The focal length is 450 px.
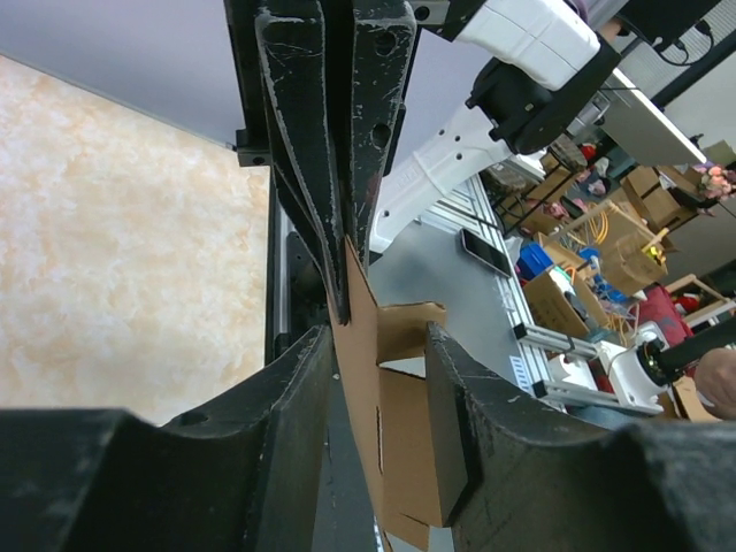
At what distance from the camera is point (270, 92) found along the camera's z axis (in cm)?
15.6

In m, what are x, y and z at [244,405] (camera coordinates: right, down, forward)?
(-0.023, 0.023, 0.081)

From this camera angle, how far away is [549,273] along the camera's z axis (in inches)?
99.95

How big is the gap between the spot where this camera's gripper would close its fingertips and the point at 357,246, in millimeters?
48

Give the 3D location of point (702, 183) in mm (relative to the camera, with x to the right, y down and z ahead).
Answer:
(2623, -746, 3550)

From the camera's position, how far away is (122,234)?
529 mm

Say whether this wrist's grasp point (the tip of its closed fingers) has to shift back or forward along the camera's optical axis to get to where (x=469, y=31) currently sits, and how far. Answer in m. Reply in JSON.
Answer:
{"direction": "forward", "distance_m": 0.163}

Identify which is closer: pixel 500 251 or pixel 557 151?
pixel 500 251

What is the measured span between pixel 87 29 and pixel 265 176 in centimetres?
30.8

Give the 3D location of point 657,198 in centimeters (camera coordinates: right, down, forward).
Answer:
(236.0, -65.2, 370.6)

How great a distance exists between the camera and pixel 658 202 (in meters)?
3.692

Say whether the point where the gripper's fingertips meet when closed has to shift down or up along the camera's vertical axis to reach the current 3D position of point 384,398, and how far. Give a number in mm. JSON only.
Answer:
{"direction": "down", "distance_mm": 22}

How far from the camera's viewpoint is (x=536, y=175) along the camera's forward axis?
145.9cm

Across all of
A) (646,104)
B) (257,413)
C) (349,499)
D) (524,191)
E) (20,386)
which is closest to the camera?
(257,413)

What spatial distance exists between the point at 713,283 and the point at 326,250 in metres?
4.806

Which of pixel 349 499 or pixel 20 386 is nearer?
pixel 20 386

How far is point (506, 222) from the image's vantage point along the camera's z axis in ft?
10.207

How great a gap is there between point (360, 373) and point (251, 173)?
60.8 centimetres

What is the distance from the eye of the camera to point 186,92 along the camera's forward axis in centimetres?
71.0

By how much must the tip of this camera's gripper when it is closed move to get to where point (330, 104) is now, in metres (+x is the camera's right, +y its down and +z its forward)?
(-0.018, -0.086, 0.024)

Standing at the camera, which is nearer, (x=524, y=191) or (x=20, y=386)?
(x=20, y=386)

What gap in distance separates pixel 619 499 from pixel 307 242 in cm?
18.9

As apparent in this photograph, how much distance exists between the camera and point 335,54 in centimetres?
16.2

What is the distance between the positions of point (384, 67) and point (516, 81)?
0.347 metres

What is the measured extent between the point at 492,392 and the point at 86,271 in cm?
51.5

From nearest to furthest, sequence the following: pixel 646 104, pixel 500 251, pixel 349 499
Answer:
pixel 349 499 → pixel 646 104 → pixel 500 251

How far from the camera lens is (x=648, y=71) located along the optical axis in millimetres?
4000
